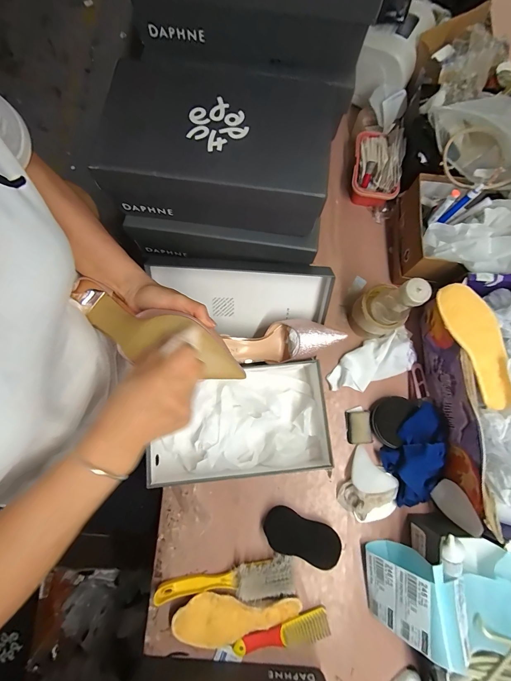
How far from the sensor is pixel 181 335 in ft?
1.02

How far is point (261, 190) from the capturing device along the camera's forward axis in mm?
378

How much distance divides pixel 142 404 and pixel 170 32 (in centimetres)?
47.8

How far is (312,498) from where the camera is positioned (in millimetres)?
549

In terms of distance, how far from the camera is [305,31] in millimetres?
383

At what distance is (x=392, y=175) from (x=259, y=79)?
359 mm

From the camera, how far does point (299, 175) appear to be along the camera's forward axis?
0.38 m

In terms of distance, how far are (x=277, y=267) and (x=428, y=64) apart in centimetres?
57.7

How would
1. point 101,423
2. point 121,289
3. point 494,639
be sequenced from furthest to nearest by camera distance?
point 494,639, point 121,289, point 101,423

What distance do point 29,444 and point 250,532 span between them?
424mm

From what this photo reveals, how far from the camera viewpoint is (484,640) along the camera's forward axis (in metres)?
0.46

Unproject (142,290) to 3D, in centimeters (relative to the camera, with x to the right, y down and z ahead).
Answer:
(-13.5, -6.0, 36.0)

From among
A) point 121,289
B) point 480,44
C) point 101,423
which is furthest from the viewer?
point 480,44

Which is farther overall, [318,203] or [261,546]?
[261,546]

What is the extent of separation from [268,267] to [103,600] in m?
0.96

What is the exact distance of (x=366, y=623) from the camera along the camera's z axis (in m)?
0.50

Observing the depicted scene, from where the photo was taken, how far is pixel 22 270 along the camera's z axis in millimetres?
227

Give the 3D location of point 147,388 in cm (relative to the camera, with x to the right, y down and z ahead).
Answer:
(-10.0, 4.4, 27.8)

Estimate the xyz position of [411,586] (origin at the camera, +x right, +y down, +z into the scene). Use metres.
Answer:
(0.236, 0.374, 0.456)

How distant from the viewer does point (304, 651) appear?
1.641ft

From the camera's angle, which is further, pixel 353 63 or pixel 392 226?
pixel 392 226

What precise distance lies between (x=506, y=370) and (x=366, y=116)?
0.64 m

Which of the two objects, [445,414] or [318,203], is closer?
[318,203]
